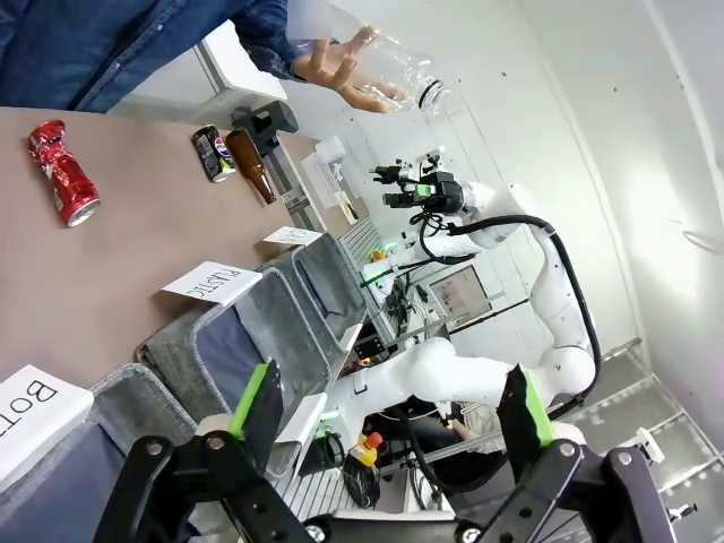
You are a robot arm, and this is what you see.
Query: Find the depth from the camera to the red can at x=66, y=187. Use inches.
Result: 15.0
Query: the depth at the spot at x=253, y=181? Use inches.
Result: 36.8
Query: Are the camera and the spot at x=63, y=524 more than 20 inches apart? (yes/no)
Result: no
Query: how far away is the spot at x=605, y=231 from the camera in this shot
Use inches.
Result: 127.5
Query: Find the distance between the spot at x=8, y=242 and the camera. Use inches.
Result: 12.4
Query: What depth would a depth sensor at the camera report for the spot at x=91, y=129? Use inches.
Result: 19.4
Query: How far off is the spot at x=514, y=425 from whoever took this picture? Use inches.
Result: 4.6
